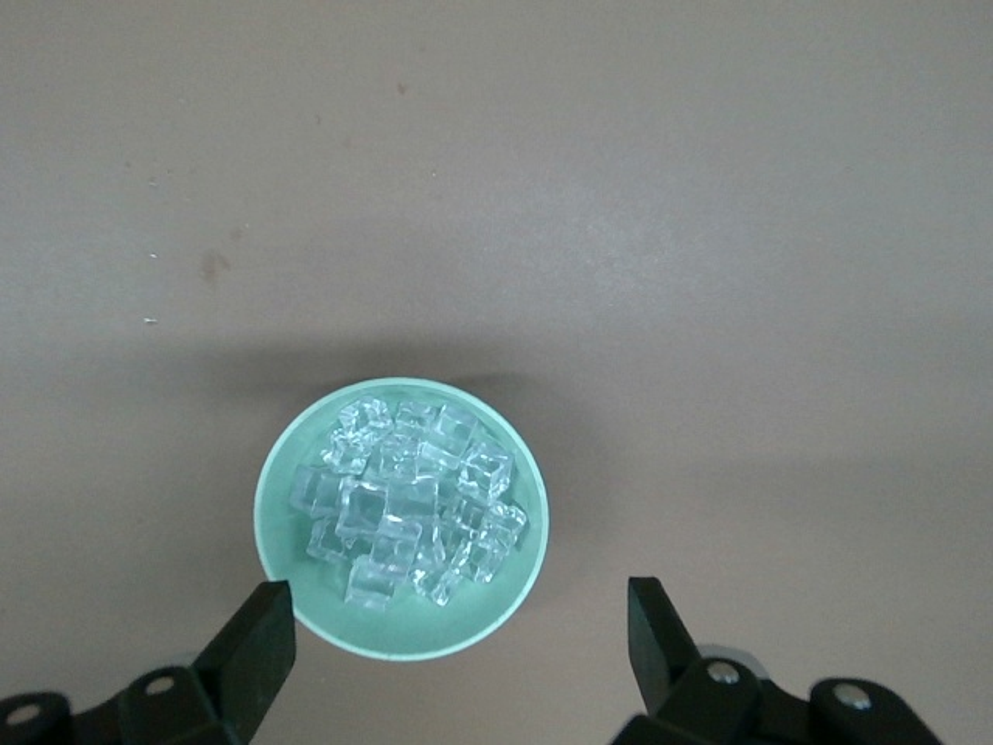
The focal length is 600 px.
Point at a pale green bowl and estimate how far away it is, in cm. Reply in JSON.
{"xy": [415, 629], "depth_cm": 30.1}
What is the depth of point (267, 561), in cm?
27.7
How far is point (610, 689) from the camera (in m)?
0.344
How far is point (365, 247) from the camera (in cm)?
31.2
